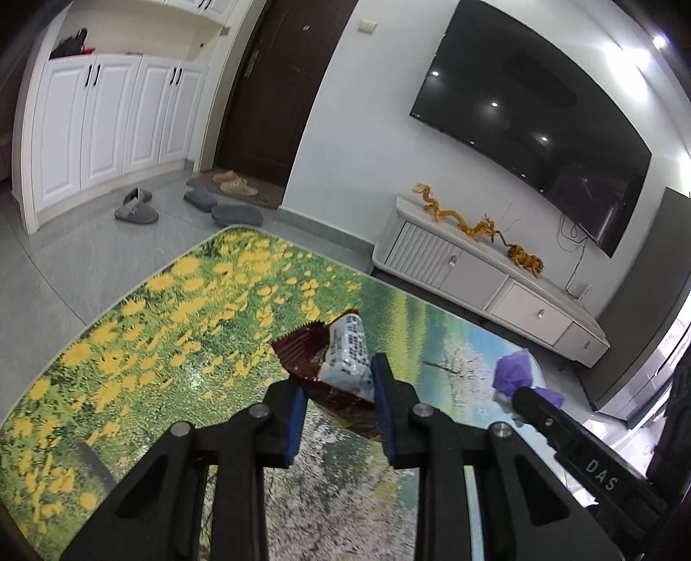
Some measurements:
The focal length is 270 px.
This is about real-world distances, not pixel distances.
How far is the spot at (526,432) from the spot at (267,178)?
The actual distance between the spot at (526,432) and the spot at (267,178) is close to 227.4 cm.
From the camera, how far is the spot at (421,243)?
The estimated depth of the spot at (421,243) from the camera is 111.0 cm.
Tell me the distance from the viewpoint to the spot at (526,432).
The spot at (526,432) lies at roughly 24.3 cm from the camera.
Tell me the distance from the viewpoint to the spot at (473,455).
The range from the camera to the spot at (473,455) is 6.2 cm.
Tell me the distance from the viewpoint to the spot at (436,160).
From where the picture was taken, the spot at (436,160) is about 116.0 cm away.
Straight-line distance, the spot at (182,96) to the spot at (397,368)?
Straight-line distance, the spot at (182,96) to the spot at (397,368): 224.4 cm.
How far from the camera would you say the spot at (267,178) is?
The camera is separated from the spot at (267,178) by 202.1 cm.
